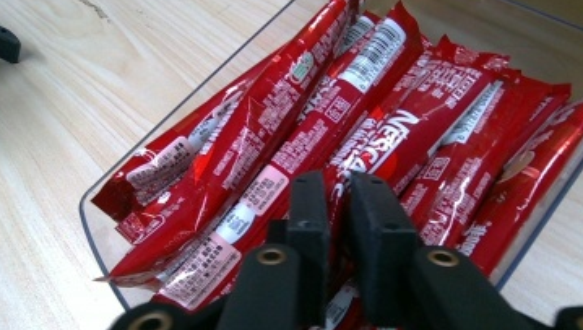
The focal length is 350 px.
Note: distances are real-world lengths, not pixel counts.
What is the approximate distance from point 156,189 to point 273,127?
5.0 cm

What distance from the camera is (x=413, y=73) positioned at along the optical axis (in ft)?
0.458

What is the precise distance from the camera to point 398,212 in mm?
74

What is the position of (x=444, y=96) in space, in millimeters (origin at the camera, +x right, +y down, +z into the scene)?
(50, -22, 116)

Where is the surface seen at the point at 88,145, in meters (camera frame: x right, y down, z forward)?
(-0.124, -0.012, 0.218)

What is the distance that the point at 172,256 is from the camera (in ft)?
0.367

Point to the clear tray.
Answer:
(90, 223)

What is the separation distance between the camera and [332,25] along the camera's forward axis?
0.140 m

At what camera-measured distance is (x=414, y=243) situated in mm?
68

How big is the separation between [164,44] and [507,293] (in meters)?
0.261

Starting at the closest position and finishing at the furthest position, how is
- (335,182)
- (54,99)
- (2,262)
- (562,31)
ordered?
1. (335,182)
2. (562,31)
3. (2,262)
4. (54,99)

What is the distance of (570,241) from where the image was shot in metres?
0.162

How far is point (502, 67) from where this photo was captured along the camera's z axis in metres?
0.123

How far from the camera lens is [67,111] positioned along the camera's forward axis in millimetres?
235

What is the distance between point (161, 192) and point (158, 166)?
0.49 inches

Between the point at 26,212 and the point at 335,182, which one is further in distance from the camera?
the point at 26,212

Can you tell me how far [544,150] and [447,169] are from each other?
0.096 ft

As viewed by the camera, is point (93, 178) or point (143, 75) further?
point (143, 75)
